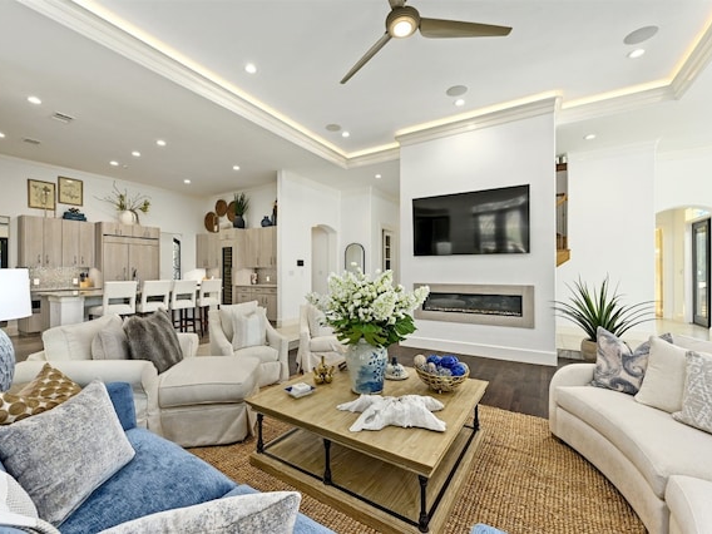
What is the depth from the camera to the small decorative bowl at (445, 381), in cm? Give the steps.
Opposite edges: (417, 374), (469, 376)
True size across the view ≈ 30.8 cm
Apparent size = √((469 − 417)² + (376 − 374)²) = 52 px
Focal length ≈ 330 px
Depth = focal length × true size / apparent size = 330 × 30.8 / 52 = 195.5 cm
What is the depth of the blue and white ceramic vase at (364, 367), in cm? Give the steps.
Opposite edges: (362, 340), (362, 394)
True size across the view ≈ 32.5 cm
Apparent size = 394 − 340 = 54 px
Depth = focal length × true size / apparent size = 330 × 32.5 / 54 = 198.6 cm
